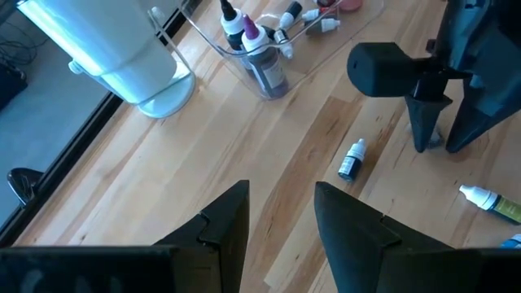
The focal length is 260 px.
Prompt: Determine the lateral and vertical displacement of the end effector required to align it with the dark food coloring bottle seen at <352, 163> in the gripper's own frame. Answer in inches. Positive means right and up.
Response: (3.4, -2.2)

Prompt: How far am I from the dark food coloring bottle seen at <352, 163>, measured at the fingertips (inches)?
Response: 7.6

